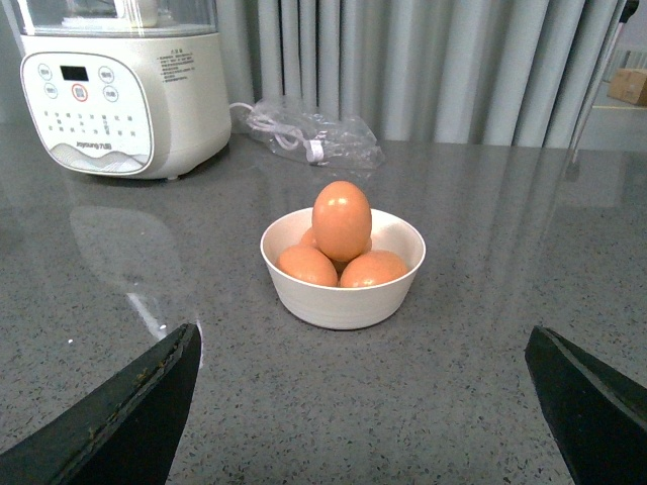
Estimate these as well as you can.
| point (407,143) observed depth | 66.8 centimetres. |
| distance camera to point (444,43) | 63.2 centimetres. |
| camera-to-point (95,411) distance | 6.8 centimetres. |
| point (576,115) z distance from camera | 63.3 centimetres. |
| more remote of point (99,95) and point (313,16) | Point (313,16). |
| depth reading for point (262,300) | 30.6 centimetres. |
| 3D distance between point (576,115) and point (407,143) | 26.7 centimetres. |
